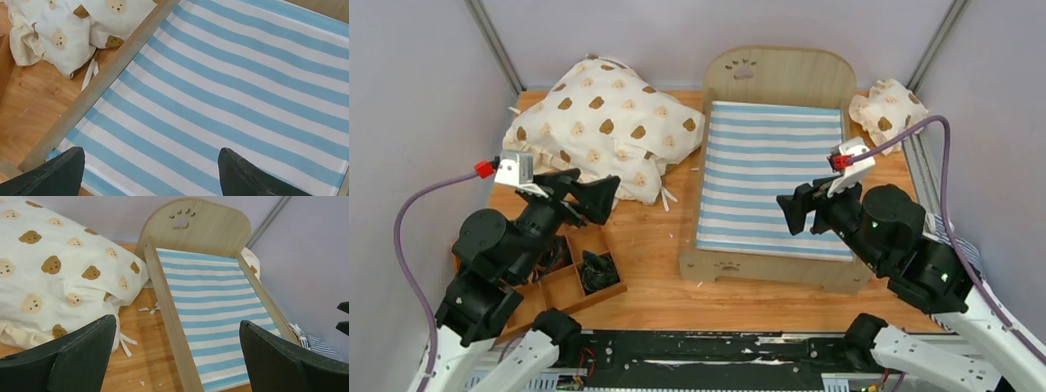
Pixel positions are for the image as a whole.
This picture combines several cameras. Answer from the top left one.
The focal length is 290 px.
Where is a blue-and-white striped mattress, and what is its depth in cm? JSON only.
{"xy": [239, 82], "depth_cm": 44.1}
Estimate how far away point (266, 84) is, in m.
0.433
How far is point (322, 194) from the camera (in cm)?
34.6
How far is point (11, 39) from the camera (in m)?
0.552
